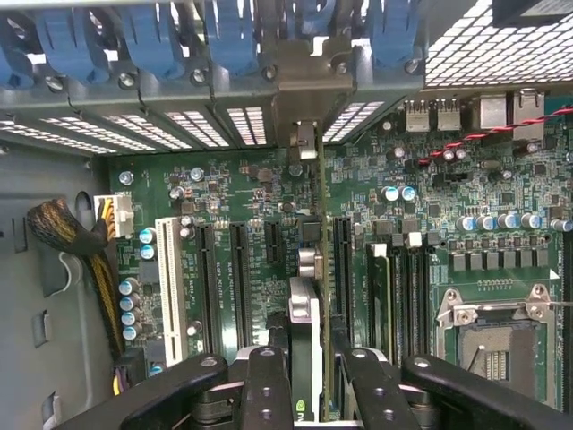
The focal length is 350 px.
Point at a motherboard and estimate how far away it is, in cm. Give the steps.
Pixel: (448, 255)
Endpoints: (118, 263), (566, 263)
Size in the image = 566 - 118 = 448 px
Real size ~ 27.7 cm
Distance from the camera = focal length * real size / size in the image = 350 * 27.7 / 448 = 21.6 cm
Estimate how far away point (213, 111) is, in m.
0.116
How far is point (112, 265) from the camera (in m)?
0.206
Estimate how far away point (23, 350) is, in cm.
14.3
